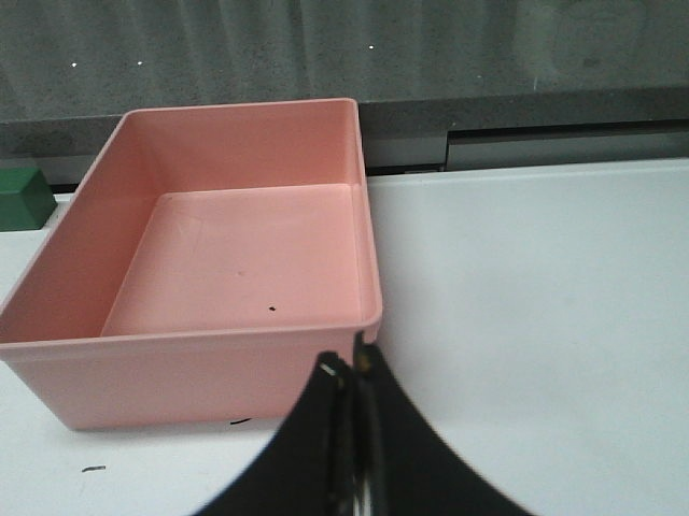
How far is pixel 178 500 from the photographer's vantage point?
1.111 ft

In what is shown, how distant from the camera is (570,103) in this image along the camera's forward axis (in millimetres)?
569

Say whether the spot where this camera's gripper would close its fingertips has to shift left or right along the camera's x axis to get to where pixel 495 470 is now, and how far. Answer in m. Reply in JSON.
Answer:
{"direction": "right", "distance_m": 0.097}

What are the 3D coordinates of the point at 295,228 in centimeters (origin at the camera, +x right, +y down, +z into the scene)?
(-4.7, -1.8, 54.2)

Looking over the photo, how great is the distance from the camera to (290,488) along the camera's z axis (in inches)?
2.63

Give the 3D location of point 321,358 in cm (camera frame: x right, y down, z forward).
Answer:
(-0.4, 2.3, 10.8)

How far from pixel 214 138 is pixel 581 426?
0.429 meters

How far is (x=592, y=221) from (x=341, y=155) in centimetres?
26.7

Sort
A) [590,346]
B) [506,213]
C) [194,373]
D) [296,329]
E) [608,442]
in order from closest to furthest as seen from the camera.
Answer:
[296,329], [194,373], [608,442], [590,346], [506,213]

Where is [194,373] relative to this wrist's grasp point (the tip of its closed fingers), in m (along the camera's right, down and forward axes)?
(-0.095, 0.048, 0.217)

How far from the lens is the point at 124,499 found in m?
0.340

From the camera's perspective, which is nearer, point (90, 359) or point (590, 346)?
point (90, 359)

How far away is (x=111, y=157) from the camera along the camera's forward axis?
492 millimetres

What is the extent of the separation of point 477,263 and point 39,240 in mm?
437

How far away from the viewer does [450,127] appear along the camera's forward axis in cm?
58.4

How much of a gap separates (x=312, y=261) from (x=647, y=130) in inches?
16.33

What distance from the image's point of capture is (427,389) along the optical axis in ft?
1.290

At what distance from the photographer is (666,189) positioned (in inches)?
22.50

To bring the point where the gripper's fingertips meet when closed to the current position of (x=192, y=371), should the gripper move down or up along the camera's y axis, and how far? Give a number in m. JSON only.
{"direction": "down", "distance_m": 0.047}

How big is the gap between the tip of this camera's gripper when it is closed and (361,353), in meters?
0.012

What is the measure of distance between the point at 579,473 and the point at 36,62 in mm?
711

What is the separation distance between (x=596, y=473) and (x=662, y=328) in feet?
0.498

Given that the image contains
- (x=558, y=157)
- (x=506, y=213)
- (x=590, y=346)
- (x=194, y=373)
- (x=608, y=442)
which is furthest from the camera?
(x=558, y=157)

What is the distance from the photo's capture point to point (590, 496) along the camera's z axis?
0.331 metres

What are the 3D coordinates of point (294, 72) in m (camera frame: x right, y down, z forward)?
(-0.055, -0.203, 0.625)

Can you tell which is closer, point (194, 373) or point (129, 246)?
point (194, 373)

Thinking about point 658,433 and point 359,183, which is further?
point 359,183
